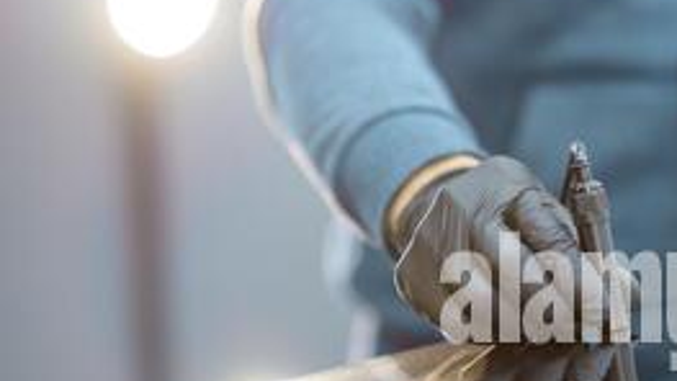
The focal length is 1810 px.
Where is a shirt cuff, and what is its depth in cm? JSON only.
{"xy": [397, 160], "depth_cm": 115.2}
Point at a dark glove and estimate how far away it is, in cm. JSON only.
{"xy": [480, 232], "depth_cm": 98.7}
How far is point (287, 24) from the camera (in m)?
1.254
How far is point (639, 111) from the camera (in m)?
1.452
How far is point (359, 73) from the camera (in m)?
1.203
